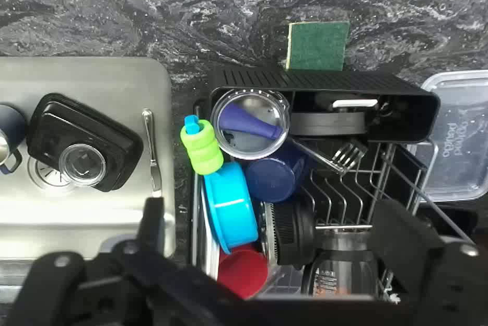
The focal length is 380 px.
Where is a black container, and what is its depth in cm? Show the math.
Position in the image: (68, 124)
Opposite edges: (32, 117), (134, 168)
Apparent size = √((134 − 32)² + (168 − 117)²) = 114 px
True size ≈ 21.5 cm
Distance from the camera = focal length × true size ÷ apparent size = 380 × 21.5 ÷ 114 = 71.7 cm
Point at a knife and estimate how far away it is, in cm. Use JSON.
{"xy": [148, 115], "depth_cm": 75.2}
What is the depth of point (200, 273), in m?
0.096
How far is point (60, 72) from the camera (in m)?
0.716
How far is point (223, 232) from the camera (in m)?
0.441
